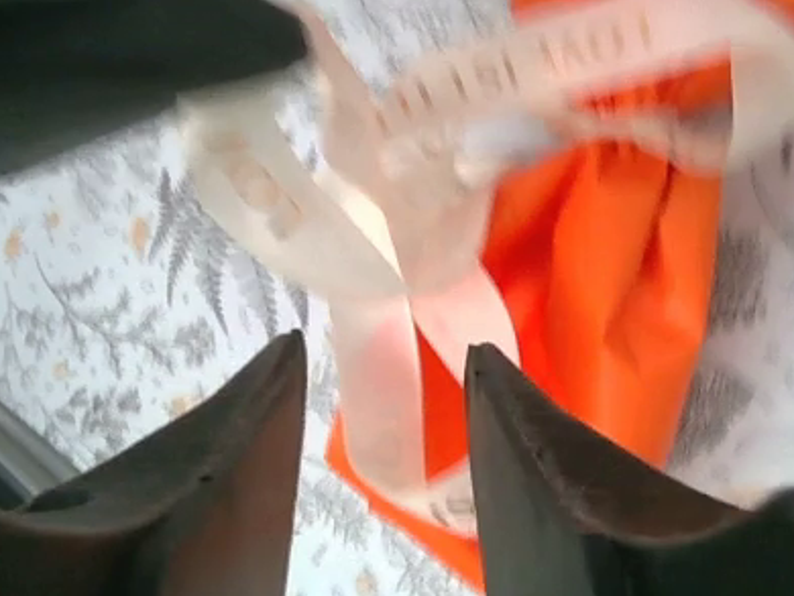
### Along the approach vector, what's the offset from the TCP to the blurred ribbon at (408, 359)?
That'd be 1.6 inches.

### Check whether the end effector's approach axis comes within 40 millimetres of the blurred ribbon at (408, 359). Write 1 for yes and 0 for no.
0

